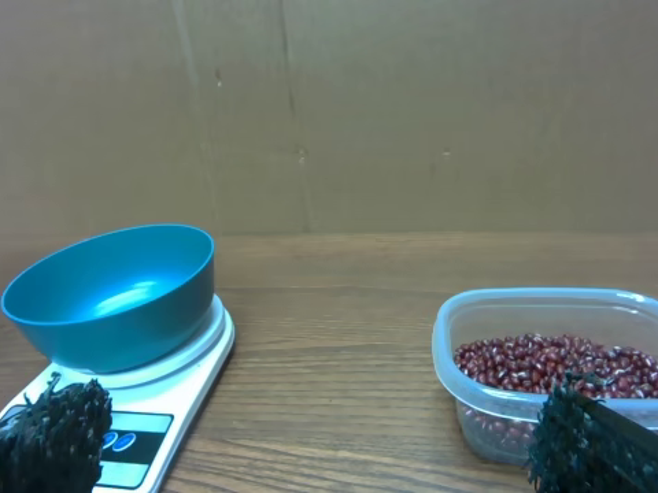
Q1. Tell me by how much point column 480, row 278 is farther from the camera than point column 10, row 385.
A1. 0.087 meters

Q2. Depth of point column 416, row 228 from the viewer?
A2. 0.615 meters

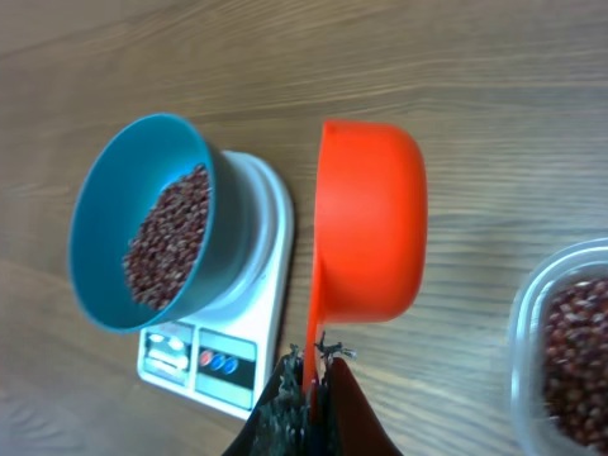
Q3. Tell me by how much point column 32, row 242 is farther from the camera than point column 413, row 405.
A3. 0.328 meters

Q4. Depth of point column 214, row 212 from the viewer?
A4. 0.271 meters

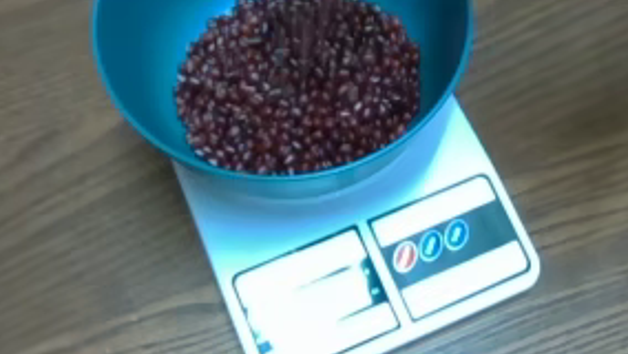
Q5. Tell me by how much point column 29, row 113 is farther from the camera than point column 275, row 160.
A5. 0.080 meters

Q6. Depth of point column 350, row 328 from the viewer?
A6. 0.347 meters

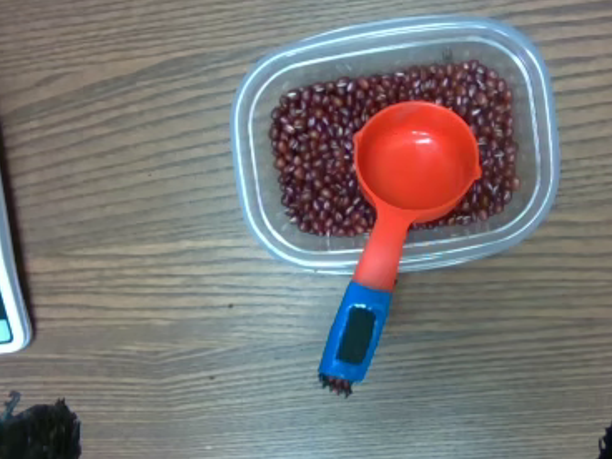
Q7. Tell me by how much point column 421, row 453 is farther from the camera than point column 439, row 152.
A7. 0.064 meters

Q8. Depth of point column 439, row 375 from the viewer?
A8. 0.339 meters

